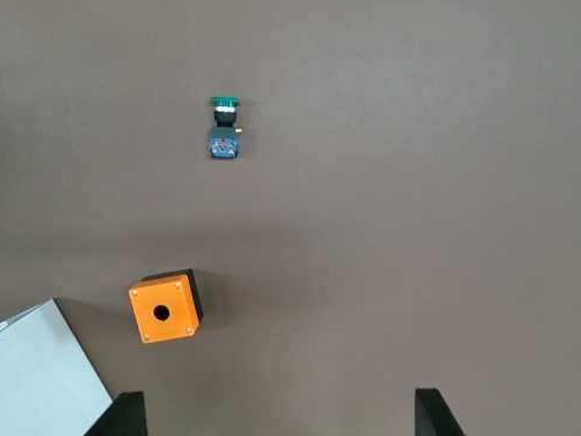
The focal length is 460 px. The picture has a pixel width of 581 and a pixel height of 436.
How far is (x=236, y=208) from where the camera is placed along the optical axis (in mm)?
650

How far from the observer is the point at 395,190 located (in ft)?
2.087

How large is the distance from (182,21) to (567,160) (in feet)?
1.825

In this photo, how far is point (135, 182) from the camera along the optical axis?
649 millimetres

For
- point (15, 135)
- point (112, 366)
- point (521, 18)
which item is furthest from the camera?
point (112, 366)

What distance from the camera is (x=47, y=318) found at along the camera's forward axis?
643 millimetres

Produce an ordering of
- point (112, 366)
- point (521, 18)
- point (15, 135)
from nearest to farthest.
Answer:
point (521, 18) < point (15, 135) < point (112, 366)

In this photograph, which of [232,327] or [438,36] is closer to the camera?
[438,36]

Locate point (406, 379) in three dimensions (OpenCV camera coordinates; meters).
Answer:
(0.178, 0.248, 0.684)

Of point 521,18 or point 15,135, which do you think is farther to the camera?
point 15,135

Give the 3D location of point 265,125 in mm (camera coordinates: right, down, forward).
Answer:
(-34, -125, 629)

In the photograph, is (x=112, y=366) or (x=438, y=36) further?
(x=112, y=366)

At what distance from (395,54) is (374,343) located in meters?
0.410

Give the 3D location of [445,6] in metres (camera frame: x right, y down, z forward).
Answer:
(0.203, -0.276, 0.593)

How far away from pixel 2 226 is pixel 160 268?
23.1cm

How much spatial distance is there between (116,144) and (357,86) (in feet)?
1.111

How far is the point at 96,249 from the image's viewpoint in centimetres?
66.8

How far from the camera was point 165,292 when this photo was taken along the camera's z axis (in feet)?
1.995

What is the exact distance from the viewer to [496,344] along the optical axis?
0.668 m

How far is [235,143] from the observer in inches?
24.02

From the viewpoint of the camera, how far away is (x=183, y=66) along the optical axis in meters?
0.620

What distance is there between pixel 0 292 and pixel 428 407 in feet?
2.378

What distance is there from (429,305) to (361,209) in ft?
0.577
